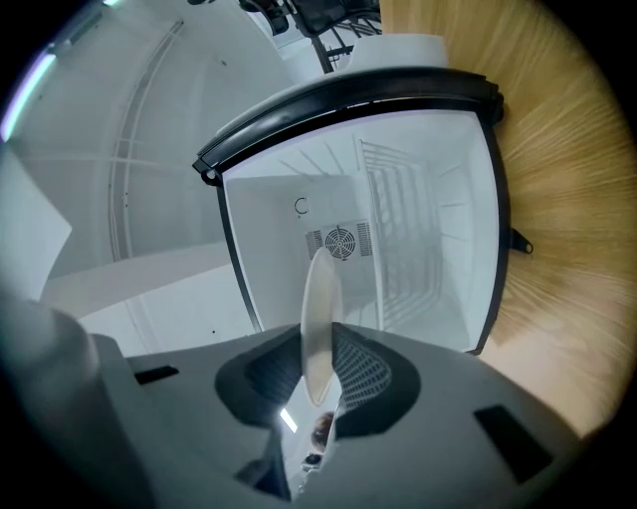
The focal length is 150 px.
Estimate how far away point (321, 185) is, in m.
0.37
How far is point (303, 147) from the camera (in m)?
0.20
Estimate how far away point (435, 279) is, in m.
0.34
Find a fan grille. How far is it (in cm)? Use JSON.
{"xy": [339, 241], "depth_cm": 39.5}
